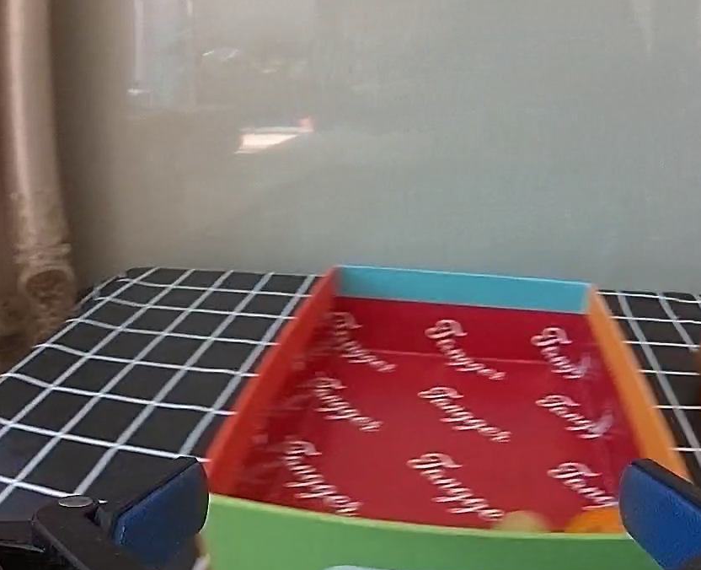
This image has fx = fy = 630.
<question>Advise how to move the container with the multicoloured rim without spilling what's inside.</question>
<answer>Keep it level and lift gently</answer>
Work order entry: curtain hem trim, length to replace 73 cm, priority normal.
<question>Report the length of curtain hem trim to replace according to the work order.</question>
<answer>The work order lists 73 cm of curtain hem trim to replace.</answer>
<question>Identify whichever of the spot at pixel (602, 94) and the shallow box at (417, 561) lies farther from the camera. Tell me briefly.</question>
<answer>The spot at pixel (602, 94) is further away.</answer>
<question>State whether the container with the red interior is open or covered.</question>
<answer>Open at the top</answer>
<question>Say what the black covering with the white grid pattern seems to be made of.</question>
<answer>Fabric or cloth-like material</answer>
